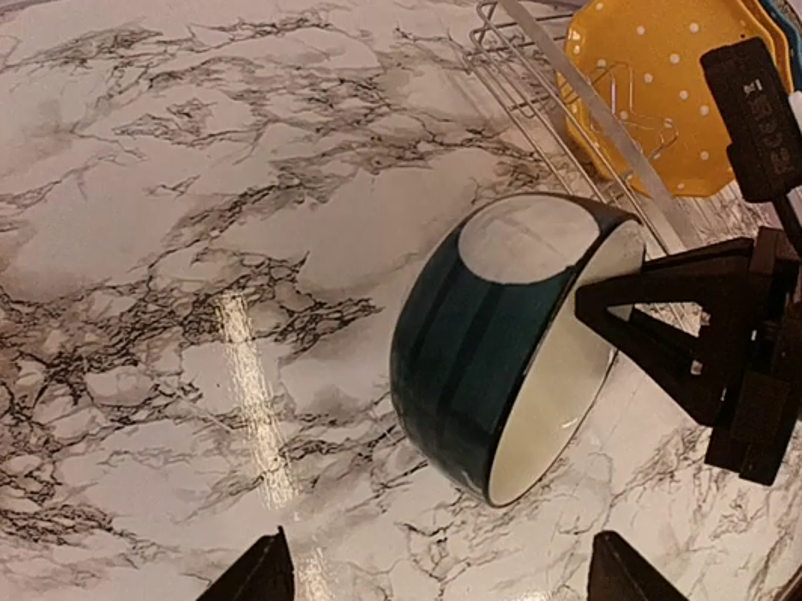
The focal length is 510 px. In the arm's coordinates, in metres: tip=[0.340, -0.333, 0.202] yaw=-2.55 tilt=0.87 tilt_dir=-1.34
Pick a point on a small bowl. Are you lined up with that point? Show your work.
Small bowl: pixel (501, 371)
Where the gripper would land if lowered vertically: (306, 512)
Gap right in the picture ≈ 0.024 m
Gap up in the picture ≈ 0.045 m
Picture right, in the arm's axes = (cos(yaw), sin(yaw)) = (cos(-2.55), sin(-2.55)) = (-0.830, -0.558)
Picture up, in the arm's axes = (-sin(yaw), cos(yaw)) = (0.558, -0.830)
Move = gap right · picture right + gap up · picture up = 0.024 · (-0.830, -0.558) + 0.045 · (0.558, -0.830) = (0.005, -0.051) m
New position = tip + move = (0.340, -0.333) + (0.005, -0.051) = (0.345, -0.384) m
Distance to move = √(0.005² + (-0.051)²) = 0.051 m
Lined up (within 0.02 m)? 0.051 ≥ 0.02, so no
